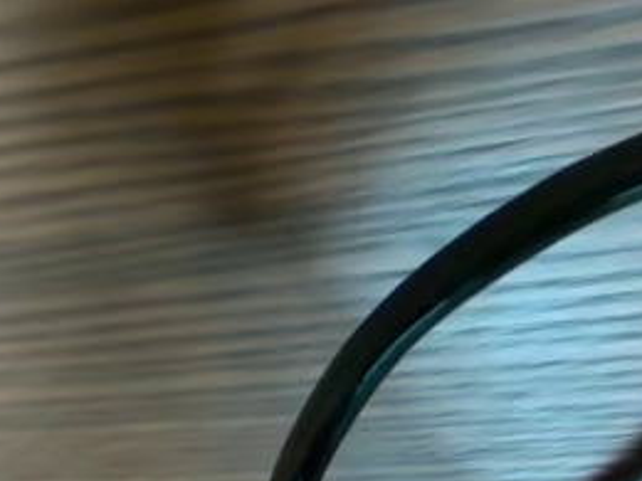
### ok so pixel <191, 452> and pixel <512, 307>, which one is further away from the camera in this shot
pixel <191, 452>

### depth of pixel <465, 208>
Roughly 11.1 centimeters.

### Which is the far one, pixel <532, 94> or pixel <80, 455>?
Pixel <80, 455> is further away.

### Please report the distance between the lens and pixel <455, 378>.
Somewhere near 12.6 centimeters.

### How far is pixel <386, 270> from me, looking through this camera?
Roughly 11.7 centimeters.

